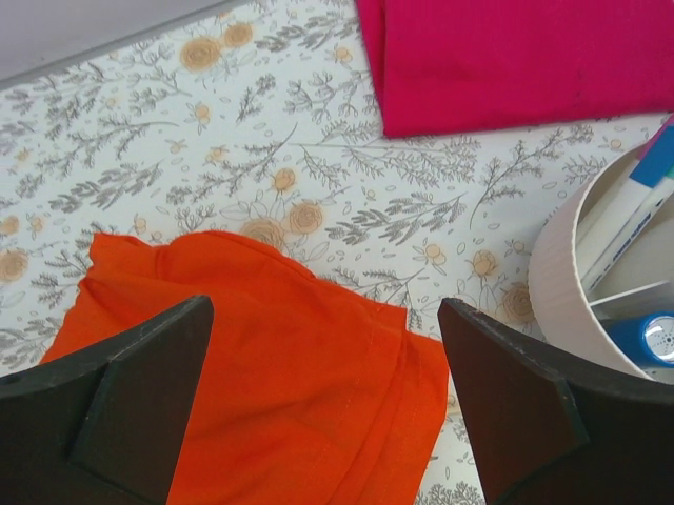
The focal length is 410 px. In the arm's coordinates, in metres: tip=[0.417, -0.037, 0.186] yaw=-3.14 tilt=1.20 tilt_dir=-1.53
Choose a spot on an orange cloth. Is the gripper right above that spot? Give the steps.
Orange cloth: at (319, 409)
Where the gripper would land: (346, 344)
Offset right in the picture ~ -0.016 m
Offset up in the picture ~ -0.040 m
Picture right, in the arm's axes = (cos(yaw), sin(yaw)) = (cos(-3.14), sin(-3.14)) = (-1.000, -0.002)
Picture up, in the arm's axes = (-sin(yaw), cos(yaw)) = (0.002, -1.000)
Move = offset right * picture right + offset up * picture up = -0.016 * (-1.000, -0.002) + (-0.040) * (0.002, -1.000) = (0.016, 0.040) m
New position = tip + move = (0.417, -0.037) + (0.016, 0.040) = (0.433, 0.003) m
Distance to move = sqrt(0.016**2 + 0.040**2) = 0.043 m
Lined up (within 0.02 m)? 0.043 >= 0.02, so no
